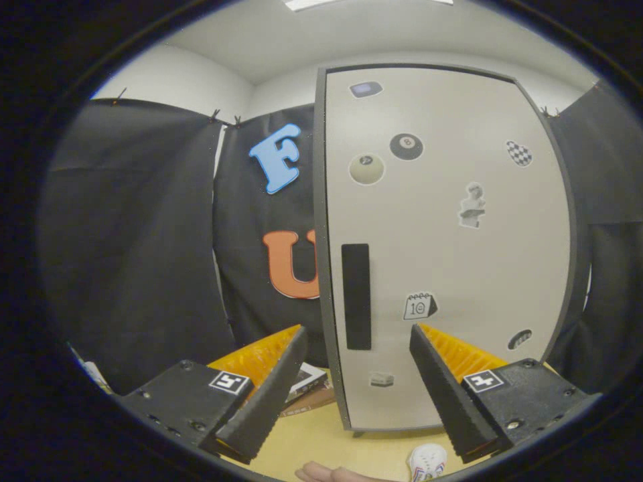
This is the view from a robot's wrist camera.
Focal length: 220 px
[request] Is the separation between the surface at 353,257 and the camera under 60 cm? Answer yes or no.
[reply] yes
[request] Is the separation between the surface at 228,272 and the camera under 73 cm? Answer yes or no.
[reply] no
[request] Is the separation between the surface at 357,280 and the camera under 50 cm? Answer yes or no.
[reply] yes
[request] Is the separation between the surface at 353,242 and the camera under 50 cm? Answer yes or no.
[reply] yes
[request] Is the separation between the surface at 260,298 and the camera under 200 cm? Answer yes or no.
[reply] yes
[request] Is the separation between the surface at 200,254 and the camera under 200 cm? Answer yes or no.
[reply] yes
